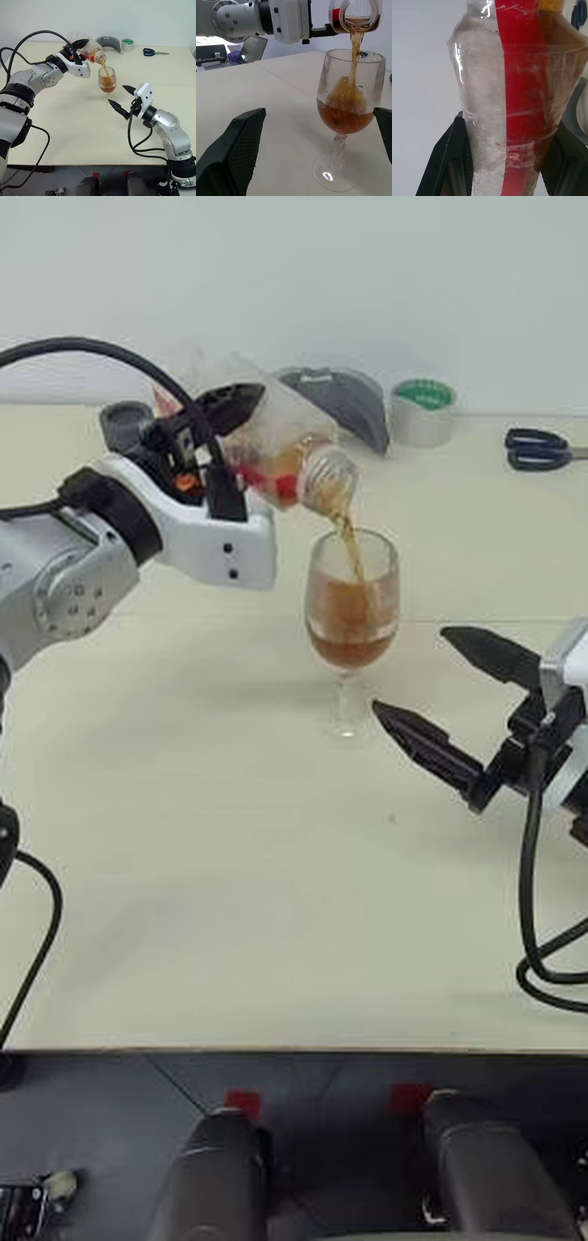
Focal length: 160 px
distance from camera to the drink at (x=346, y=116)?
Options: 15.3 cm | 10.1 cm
15.3 cm
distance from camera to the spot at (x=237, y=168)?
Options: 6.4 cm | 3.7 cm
6.4 cm
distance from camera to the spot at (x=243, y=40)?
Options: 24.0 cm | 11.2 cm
24.0 cm
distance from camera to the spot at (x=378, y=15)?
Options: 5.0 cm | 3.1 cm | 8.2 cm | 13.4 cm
13.4 cm
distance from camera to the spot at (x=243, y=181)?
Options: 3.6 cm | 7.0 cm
7.0 cm
